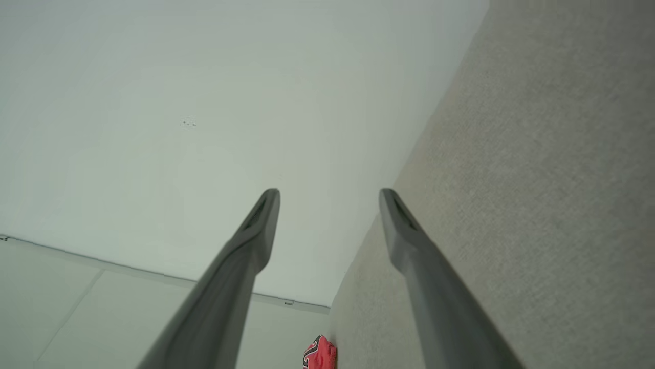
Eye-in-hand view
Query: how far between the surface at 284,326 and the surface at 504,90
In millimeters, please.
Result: Approximately 1098 millimeters.
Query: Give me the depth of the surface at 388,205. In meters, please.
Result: The depth is 0.095 meters.
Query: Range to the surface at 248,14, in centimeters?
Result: It's roughly 49.6 centimeters from the lens.
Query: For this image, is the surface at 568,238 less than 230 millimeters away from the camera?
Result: yep
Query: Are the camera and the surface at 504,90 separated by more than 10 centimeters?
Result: yep
